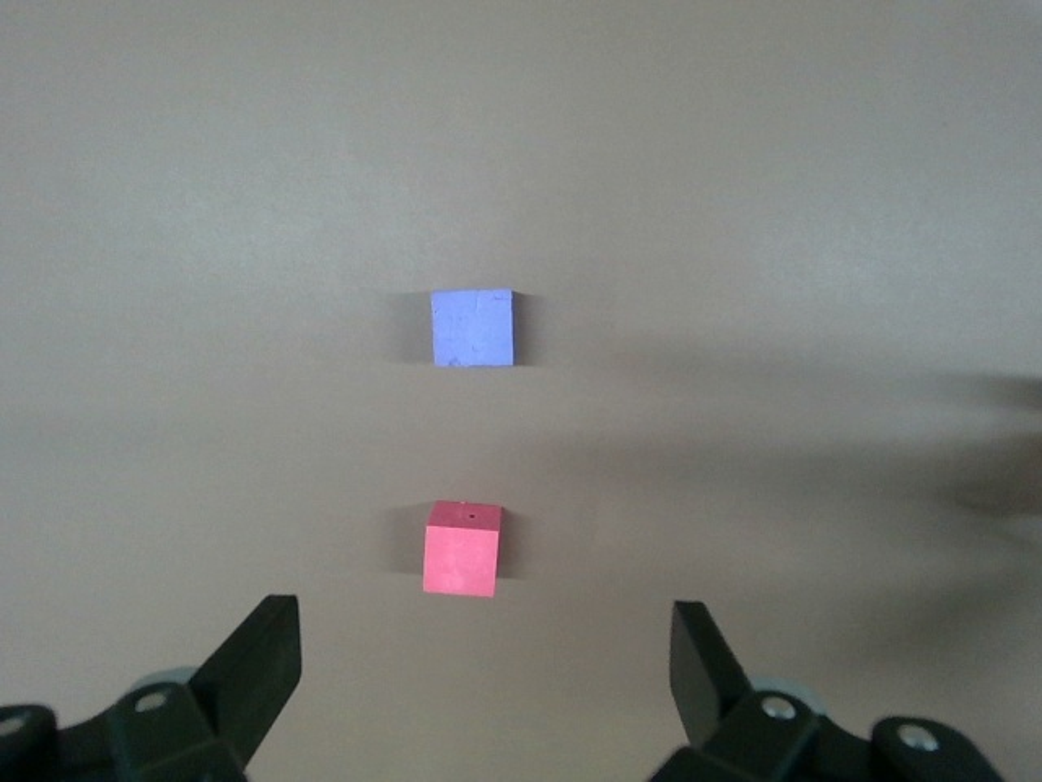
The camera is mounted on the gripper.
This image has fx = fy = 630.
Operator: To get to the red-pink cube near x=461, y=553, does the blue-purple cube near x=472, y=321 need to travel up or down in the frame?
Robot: down
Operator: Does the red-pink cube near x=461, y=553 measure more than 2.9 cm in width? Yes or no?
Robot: Yes
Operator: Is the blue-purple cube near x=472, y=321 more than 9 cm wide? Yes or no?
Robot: No
